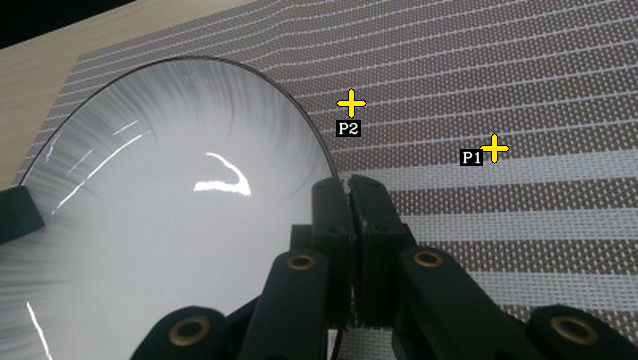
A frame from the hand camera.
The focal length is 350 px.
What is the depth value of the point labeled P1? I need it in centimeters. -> approx. 14.9cm
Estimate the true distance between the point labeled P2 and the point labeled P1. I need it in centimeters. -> approx. 7.4cm
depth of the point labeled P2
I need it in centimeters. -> approx. 18.6cm
